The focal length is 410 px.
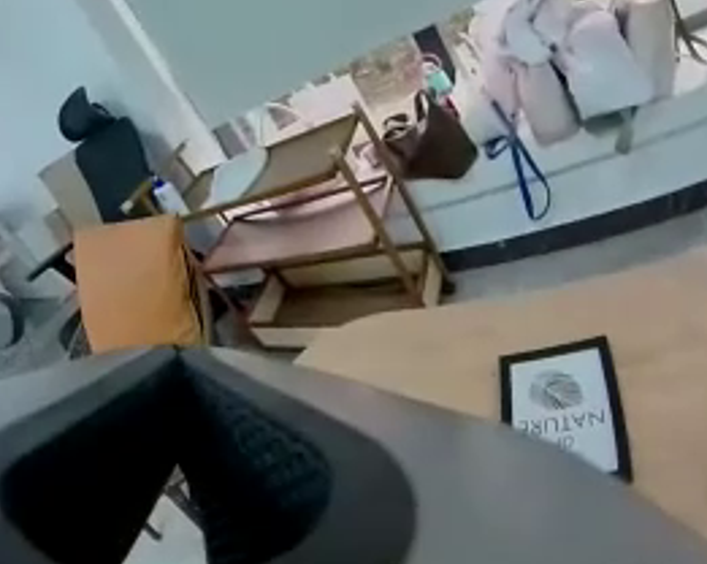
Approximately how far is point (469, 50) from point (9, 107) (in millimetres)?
1990

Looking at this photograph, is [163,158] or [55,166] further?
[55,166]

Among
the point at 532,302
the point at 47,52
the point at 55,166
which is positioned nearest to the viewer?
the point at 532,302

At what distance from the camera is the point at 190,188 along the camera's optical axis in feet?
4.078

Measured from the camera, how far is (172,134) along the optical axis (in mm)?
1325

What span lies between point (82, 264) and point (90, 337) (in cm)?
19.2

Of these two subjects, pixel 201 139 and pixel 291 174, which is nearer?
pixel 291 174

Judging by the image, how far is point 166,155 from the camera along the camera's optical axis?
127.5 cm

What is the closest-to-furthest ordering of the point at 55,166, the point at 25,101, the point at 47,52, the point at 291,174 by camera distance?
the point at 291,174, the point at 47,52, the point at 25,101, the point at 55,166

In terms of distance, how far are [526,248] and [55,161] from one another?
1.941m

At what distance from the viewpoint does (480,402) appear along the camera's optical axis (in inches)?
24.81

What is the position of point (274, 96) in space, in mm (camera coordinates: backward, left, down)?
(-1348, 249, -650)

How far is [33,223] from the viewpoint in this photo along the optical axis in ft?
6.336

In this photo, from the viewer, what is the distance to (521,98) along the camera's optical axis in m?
1.061

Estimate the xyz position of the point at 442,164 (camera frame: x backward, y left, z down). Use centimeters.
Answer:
(-116.5, -25.8, -31.2)

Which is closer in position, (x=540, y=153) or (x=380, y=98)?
(x=540, y=153)

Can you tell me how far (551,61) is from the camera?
3.076 ft

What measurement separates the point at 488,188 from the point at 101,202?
1.409 metres

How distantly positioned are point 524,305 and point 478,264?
28.99 inches

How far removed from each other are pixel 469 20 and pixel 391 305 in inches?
36.15

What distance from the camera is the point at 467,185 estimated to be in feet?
4.039

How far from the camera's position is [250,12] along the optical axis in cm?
112.2

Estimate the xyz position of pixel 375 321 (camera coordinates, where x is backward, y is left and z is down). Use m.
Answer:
(-0.837, -0.041, 0.074)
